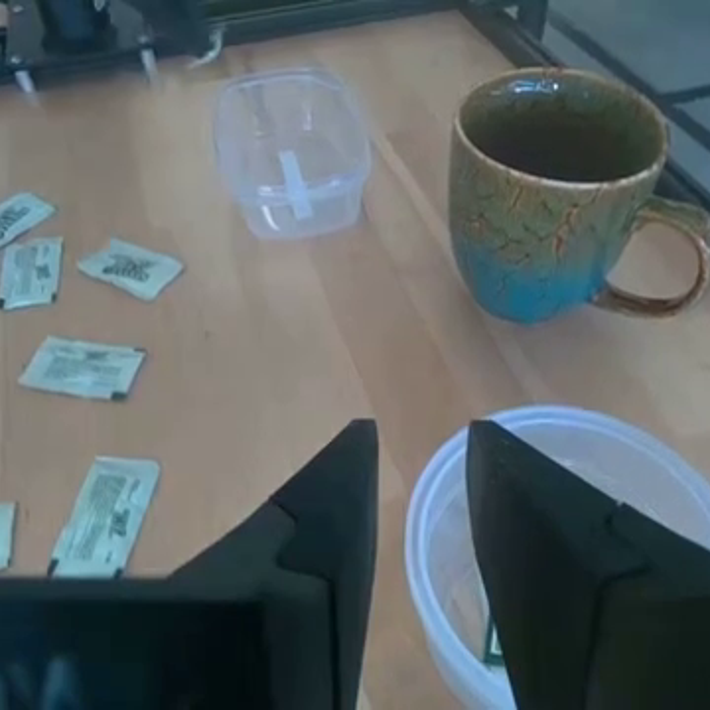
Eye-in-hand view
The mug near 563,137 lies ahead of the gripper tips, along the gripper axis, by 0.27 m.
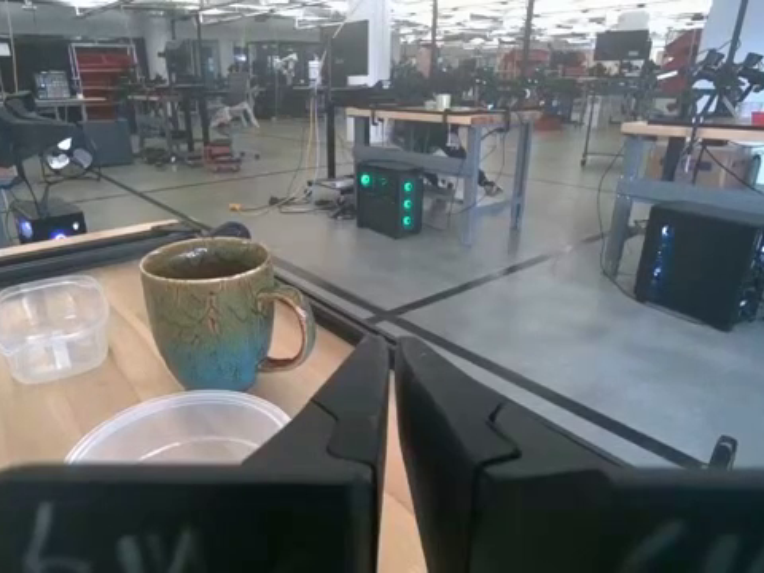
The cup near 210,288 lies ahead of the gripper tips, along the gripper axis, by 0.24 m.
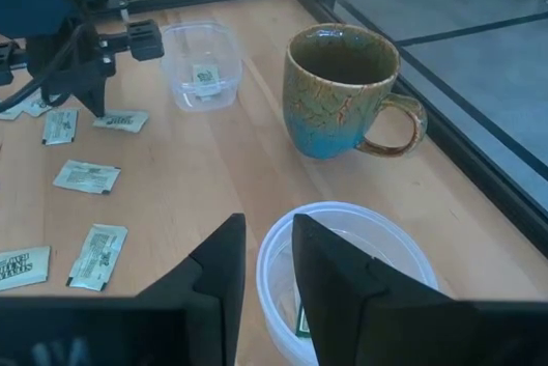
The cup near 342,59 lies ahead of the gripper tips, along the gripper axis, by 0.27 m.
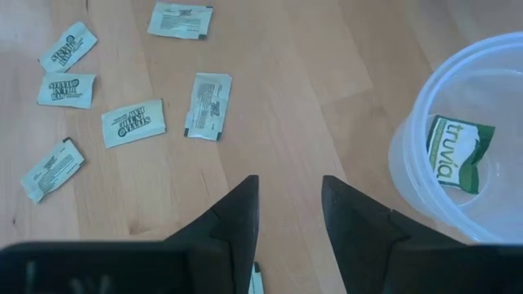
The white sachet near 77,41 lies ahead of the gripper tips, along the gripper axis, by 0.20 m.
